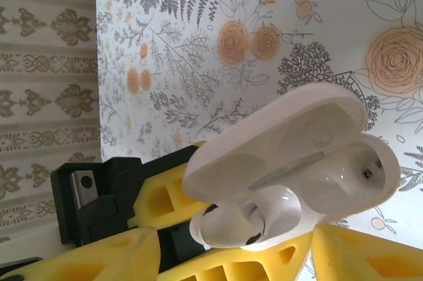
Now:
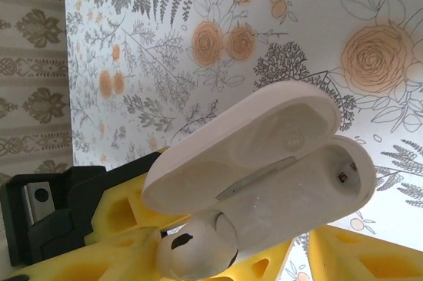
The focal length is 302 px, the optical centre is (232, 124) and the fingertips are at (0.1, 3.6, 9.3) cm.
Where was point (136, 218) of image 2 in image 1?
[173, 205]
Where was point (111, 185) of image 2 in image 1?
[151, 174]
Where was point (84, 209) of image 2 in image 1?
[127, 195]
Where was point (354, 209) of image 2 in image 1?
[378, 203]
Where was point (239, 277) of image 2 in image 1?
[267, 262]
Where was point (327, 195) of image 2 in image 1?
[352, 190]
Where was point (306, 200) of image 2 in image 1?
[331, 194]
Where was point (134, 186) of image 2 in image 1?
[171, 176]
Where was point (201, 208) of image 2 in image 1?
[235, 197]
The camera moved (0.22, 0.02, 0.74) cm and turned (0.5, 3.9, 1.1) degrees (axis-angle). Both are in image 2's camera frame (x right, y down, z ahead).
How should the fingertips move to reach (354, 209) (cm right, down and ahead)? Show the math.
Match in image 1: (378, 203)
Lens distortion: small
With the camera's turn undone = (378, 203) rotated by (-0.5, -3.9, -1.1) degrees = (355, 201)
Parallax in y = 201 - 209 = -8 px, too small to triangulate
Estimated depth: about 8.0 cm
Right of the camera = (x - centre x) * depth / focal length = (354 - 232) * 8.0 / 302 = 3.2 cm
Down from the camera = (y - centre y) * depth / focal length = (209 - 124) * 8.0 / 302 = 2.3 cm
Offset = (right, down, depth) - fingertips = (3.2, 2.3, 8.0) - (0.1, 3.6, 9.3) = (3.1, -1.3, -1.3) cm
If I closed now, would that point be between the fingertips? maybe
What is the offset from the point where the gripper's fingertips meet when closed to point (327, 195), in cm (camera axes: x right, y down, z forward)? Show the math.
Match in image 1: (352, 190)
Lens distortion: small
With the camera's turn undone = (352, 190) rotated by (-0.5, -3.9, -1.1) degrees = (330, 189)
Parallax in y = 189 - 195 = -6 px, too small to triangulate
Estimated depth: about 8.2 cm
Right of the camera = (x - centre x) * depth / focal length = (327 - 232) * 8.2 / 302 = 2.6 cm
Down from the camera = (y - centre y) * depth / focal length = (195 - 124) * 8.2 / 302 = 1.9 cm
Offset = (right, down, depth) - fingertips = (2.6, 1.9, 8.2) - (0.1, 3.6, 9.3) = (2.5, -1.7, -1.1) cm
If I closed now, would that point be between the fingertips? no
